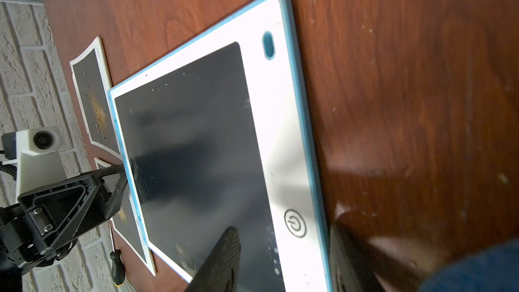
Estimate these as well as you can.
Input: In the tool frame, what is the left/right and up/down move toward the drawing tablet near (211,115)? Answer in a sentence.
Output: To line the gripper up with the drawing tablet near (211,115) in its own frame, it should move 48 mm left and 31 mm up.
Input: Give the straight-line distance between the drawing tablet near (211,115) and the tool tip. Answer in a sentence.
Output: The distance separating the drawing tablet near (211,115) from the fingertips is 80 mm.
